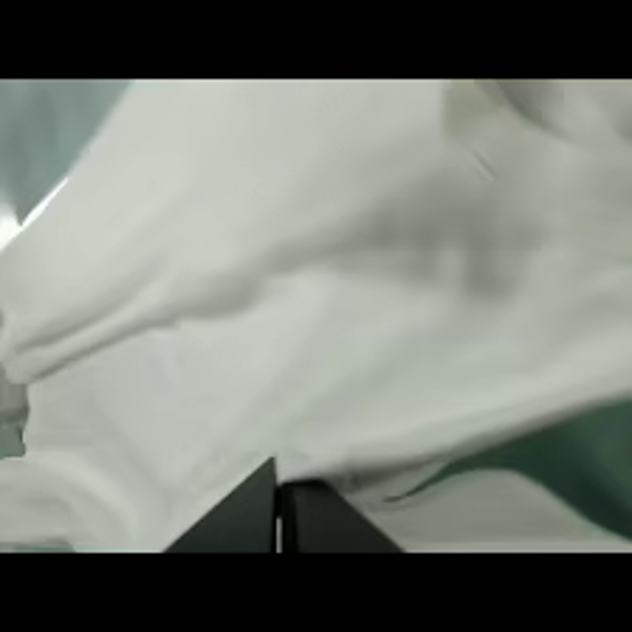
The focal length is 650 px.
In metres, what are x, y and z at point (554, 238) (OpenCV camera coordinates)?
(0.106, -0.043, 0.247)

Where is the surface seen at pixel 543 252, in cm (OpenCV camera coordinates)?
(10.4, -3.9, 25.1)

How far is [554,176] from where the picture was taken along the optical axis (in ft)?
0.792

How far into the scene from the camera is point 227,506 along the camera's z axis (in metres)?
0.155

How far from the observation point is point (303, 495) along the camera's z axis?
0.163 meters

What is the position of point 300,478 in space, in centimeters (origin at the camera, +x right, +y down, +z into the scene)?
(0.7, 3.5, 17.8)

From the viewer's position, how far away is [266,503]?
6.23 inches

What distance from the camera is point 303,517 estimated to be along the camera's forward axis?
0.497ft

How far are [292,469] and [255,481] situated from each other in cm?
1.6

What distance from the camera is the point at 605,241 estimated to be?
0.755 ft

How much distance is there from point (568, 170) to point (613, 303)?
51 mm

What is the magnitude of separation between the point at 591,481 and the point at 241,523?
0.152 meters

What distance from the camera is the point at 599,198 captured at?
0.750 ft

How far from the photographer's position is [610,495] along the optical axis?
231mm

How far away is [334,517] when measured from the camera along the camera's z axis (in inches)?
5.83
